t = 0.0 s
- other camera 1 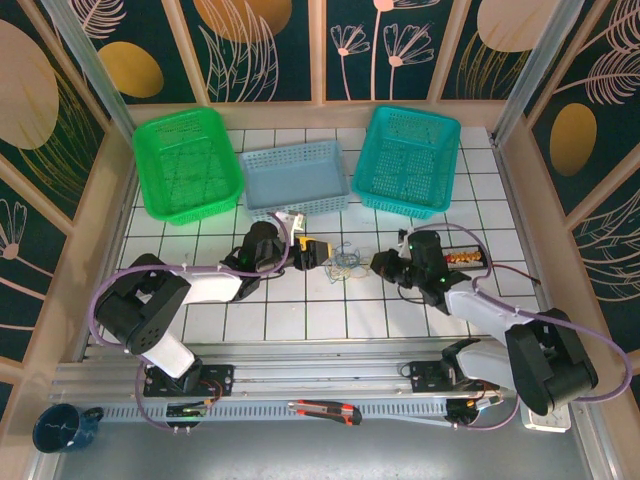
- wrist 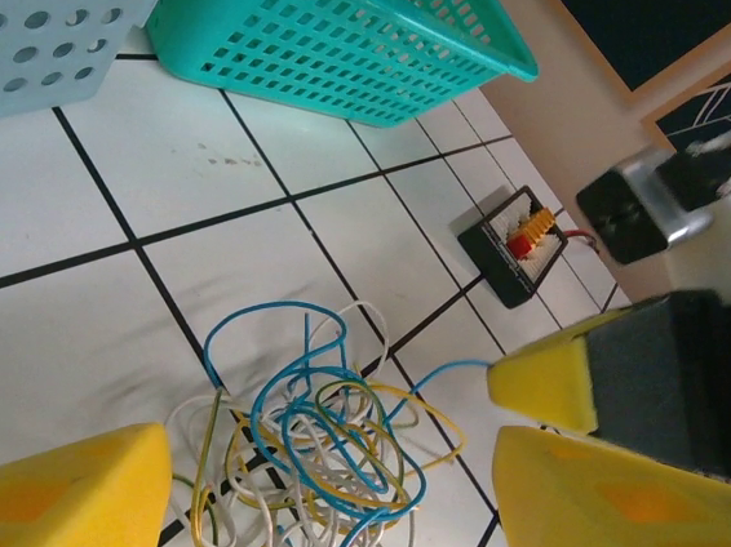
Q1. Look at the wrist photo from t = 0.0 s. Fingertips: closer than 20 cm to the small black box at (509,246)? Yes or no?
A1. No

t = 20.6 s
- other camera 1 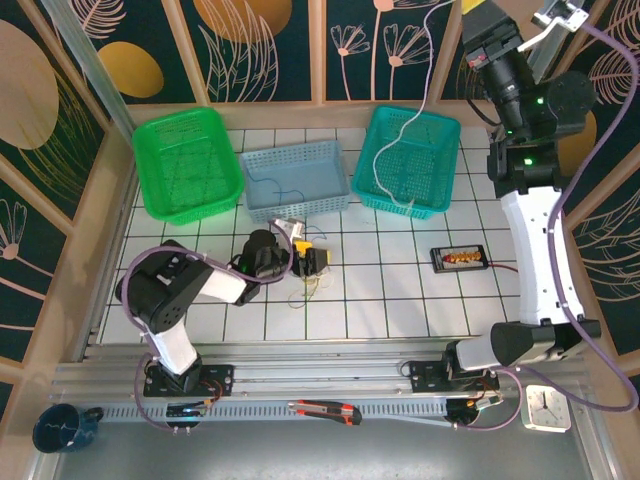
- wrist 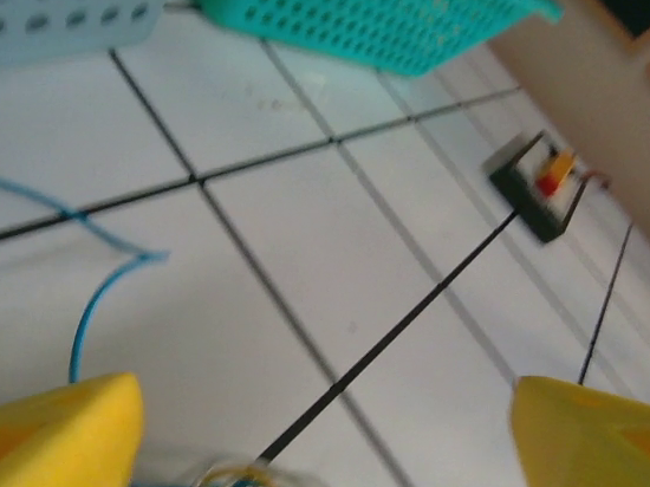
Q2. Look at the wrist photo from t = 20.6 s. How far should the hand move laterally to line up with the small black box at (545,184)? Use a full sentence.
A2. To line the gripper up with the small black box at (545,184), it needs to move 17.5 cm right.

